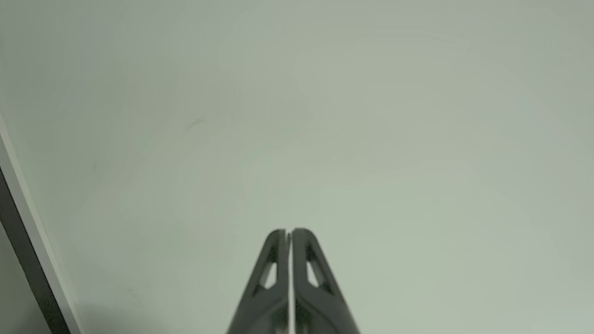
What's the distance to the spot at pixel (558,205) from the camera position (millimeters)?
637 mm

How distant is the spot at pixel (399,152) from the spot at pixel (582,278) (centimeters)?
47.8 cm

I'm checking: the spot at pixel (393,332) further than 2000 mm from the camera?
Nope

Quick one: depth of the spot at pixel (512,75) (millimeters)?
555 mm

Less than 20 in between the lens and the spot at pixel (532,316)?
Nope

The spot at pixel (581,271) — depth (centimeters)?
69.0 cm

